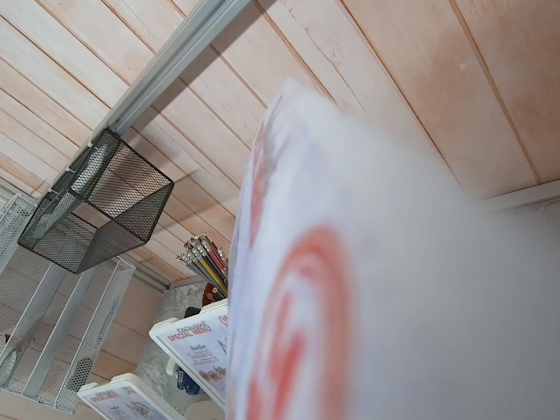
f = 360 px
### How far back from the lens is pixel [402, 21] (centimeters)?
37.5 centimeters

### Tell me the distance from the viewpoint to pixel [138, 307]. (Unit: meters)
0.920 meters

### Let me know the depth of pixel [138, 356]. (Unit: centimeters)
89.1 centimeters

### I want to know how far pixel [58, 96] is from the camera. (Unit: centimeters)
53.7 centimeters

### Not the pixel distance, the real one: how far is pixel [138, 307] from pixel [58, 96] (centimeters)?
56.7 centimeters

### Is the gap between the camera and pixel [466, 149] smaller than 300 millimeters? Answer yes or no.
no

